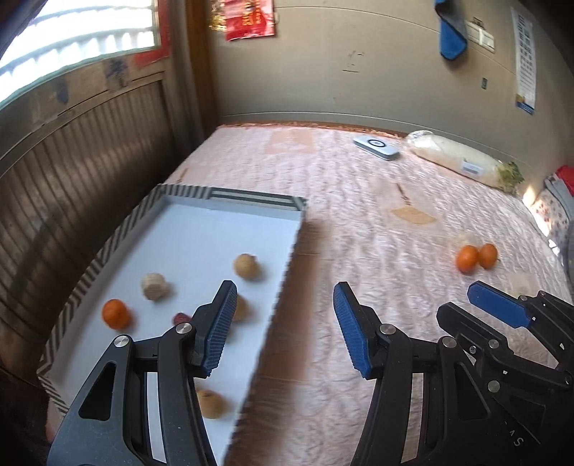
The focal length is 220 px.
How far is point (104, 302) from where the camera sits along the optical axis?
18.9cm

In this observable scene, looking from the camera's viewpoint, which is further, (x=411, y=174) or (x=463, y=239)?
(x=411, y=174)

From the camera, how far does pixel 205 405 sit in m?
0.115

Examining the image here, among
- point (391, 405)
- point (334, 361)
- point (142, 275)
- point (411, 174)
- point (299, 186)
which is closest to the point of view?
point (391, 405)

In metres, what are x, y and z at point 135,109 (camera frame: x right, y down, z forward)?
(-0.342, -0.289, 0.363)

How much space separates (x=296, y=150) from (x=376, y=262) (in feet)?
0.945

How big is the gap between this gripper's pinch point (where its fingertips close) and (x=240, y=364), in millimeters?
85

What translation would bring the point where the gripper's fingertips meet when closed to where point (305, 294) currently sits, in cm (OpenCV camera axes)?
(2.1, 2.2, 7.5)

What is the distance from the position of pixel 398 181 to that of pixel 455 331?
0.310 m

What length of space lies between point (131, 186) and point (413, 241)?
54.8 cm

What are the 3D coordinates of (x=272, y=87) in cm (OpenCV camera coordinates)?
(-3.8, -49.4, 62.4)

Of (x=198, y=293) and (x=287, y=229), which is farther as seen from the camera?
(x=287, y=229)

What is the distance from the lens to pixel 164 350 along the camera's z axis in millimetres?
60

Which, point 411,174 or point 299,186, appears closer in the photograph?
point 299,186

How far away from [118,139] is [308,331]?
19.43 inches

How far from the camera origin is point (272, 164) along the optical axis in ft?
1.258

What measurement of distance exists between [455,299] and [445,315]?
12.4cm

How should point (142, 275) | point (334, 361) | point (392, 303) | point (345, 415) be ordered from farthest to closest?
point (142, 275) > point (392, 303) > point (334, 361) > point (345, 415)

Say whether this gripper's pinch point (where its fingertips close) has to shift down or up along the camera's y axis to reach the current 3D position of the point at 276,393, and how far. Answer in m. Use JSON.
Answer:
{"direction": "down", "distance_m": 0.090}

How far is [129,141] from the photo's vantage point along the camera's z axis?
14.71 inches

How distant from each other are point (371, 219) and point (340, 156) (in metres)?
0.182

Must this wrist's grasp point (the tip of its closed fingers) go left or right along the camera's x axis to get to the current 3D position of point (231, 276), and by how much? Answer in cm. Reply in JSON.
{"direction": "left", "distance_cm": 5.3}

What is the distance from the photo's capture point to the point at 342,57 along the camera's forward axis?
20.49 inches

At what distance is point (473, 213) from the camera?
28.4 cm

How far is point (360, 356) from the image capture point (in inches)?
2.72

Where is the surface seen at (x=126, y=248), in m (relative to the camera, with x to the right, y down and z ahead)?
(-0.209, 0.018, 0.239)

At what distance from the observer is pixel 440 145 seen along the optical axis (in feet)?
1.171
